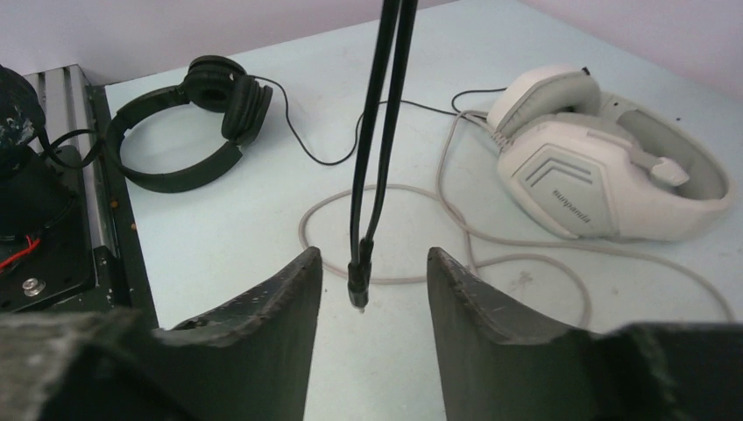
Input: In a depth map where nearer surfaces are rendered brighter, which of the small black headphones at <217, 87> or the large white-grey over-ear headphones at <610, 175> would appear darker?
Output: the small black headphones
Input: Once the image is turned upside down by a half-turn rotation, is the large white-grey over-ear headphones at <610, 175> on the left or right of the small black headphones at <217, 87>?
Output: left
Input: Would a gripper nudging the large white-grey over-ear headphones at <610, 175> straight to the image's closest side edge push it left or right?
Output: right
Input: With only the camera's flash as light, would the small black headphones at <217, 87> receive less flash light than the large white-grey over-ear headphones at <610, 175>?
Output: yes
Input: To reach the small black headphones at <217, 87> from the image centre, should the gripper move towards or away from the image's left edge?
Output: towards
